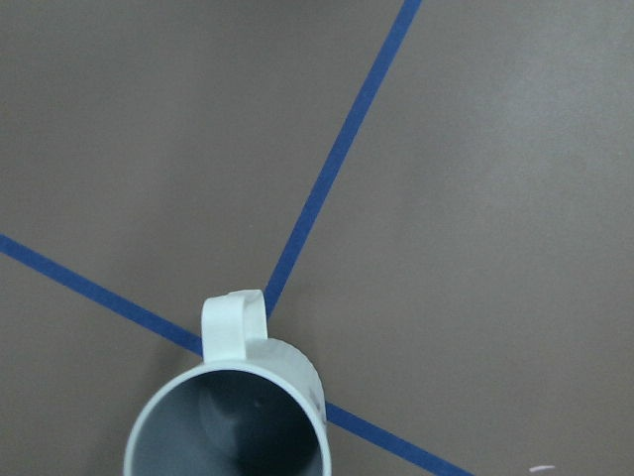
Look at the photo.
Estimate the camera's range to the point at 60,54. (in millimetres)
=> Approximately 291mm.
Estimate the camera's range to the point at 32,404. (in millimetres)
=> Approximately 275mm.
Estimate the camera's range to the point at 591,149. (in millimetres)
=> Approximately 282mm.
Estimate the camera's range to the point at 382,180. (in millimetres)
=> Approximately 283mm.
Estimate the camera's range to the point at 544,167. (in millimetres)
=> Approximately 282mm.
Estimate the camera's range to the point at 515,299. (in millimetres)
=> Approximately 276mm.
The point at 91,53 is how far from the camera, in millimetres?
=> I'd say 290mm.
